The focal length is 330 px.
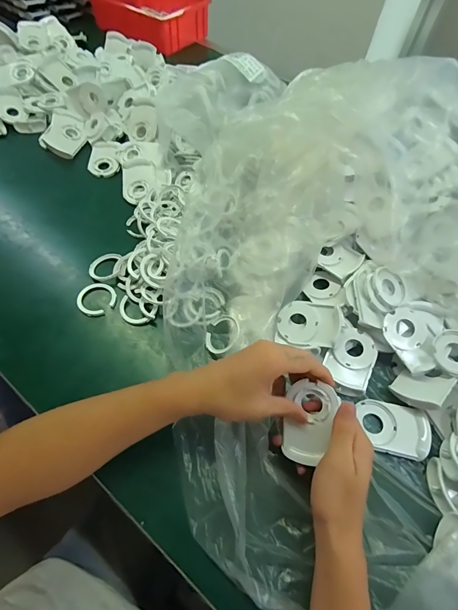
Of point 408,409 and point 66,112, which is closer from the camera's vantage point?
point 408,409

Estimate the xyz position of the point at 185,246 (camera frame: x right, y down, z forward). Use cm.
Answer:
(-6.3, -8.6, 48.4)

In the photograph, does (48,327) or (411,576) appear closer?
(411,576)

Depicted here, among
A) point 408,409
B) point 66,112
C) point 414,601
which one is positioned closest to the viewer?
point 414,601

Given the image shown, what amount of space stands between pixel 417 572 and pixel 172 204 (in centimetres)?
55.8

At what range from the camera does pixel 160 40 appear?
914 millimetres

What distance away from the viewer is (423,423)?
1.258 ft

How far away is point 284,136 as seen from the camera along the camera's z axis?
47.4 centimetres

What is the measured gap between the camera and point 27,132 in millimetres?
692

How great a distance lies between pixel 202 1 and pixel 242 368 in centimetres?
110.0

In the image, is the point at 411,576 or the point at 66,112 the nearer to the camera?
the point at 411,576

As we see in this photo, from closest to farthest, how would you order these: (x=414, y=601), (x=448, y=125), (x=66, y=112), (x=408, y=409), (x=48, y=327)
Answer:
(x=414, y=601) < (x=408, y=409) < (x=48, y=327) < (x=448, y=125) < (x=66, y=112)

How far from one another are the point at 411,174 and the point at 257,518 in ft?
1.629

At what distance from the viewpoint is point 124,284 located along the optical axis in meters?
0.475

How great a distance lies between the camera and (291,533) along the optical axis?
1.076 ft

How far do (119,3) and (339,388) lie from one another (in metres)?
1.302

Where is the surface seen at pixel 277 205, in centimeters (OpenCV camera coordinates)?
(6.8, -14.2, 47.3)

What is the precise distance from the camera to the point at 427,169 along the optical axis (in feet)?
1.611

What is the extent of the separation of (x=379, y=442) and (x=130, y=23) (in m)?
1.333

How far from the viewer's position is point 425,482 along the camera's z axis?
0.367 meters

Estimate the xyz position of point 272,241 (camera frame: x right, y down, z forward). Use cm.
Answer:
(6.2, -9.0, 47.6)

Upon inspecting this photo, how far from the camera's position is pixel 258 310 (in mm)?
435

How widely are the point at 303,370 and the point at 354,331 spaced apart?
150 mm
